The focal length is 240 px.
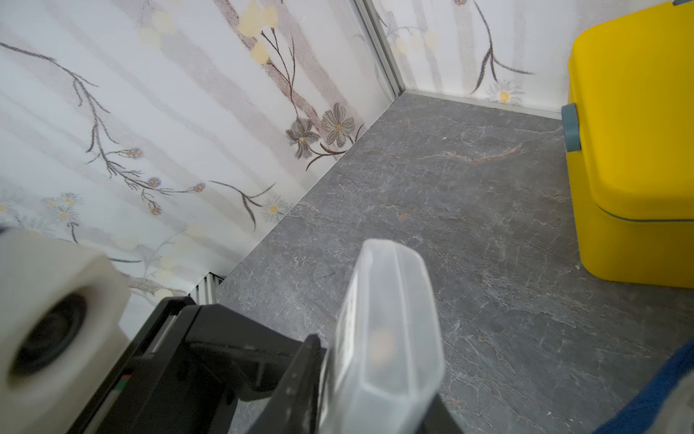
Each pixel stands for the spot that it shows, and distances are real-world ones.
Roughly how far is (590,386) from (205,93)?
28.80 inches

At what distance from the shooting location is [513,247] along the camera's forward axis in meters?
0.331

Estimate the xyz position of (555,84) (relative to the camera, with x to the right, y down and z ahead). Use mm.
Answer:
(334, -193, 400)

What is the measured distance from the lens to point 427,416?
0.198 feet

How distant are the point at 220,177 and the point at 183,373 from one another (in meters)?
0.584

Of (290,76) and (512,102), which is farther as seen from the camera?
(290,76)

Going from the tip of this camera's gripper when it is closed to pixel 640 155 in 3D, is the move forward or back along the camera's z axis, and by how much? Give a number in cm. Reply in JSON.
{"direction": "forward", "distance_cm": 8.4}

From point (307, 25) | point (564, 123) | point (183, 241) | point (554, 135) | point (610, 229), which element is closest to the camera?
point (610, 229)

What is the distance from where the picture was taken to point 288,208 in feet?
2.444

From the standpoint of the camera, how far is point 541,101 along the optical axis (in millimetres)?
431

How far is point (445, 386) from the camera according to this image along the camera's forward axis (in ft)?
0.948

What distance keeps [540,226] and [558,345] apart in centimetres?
13.8

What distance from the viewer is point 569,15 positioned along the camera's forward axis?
13.11 inches

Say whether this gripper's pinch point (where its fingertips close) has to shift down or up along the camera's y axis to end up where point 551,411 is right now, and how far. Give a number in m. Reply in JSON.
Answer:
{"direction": "down", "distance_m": 0.130}

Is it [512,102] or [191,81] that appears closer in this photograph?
[512,102]

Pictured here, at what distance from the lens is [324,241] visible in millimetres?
531

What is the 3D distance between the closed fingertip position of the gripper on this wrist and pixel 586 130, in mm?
260

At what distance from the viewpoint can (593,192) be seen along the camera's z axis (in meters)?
0.194

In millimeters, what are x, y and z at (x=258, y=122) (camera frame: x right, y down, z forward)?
(-230, -203, 604)

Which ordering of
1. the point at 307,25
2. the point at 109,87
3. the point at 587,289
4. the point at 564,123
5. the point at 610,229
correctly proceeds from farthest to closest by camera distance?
the point at 307,25
the point at 109,87
the point at 587,289
the point at 564,123
the point at 610,229

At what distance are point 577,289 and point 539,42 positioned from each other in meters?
0.348

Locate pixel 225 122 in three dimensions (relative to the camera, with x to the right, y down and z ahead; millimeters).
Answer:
(-294, -193, 569)

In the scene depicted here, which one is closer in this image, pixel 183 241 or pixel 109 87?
pixel 109 87

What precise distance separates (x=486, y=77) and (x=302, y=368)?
0.588 m

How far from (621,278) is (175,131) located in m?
0.754

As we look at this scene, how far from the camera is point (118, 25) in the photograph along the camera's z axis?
42.5 cm

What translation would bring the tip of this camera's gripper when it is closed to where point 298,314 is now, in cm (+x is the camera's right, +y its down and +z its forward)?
(-10.2, 13.1, 36.3)
